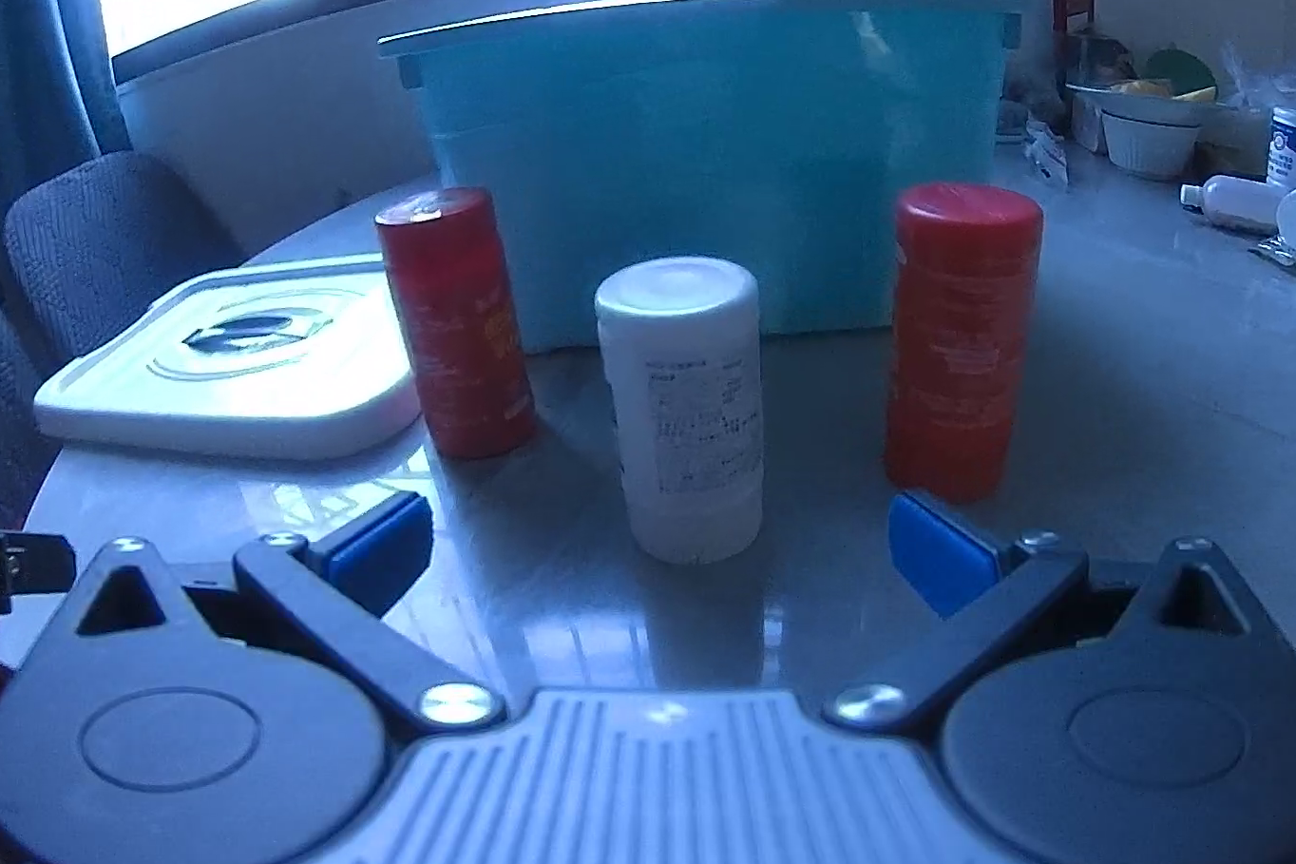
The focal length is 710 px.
When the teal tub at <759, 129> is the comparison point, does the white bottle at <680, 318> sit farther from the camera or closer to it?
Answer:
Closer
Does the white bottle span less than 20 millimeters in width?
Answer:
No
Judging by the image, which way, down or up, should the teal tub at <759, 129> go to reach the white bottle?
Answer:
Down
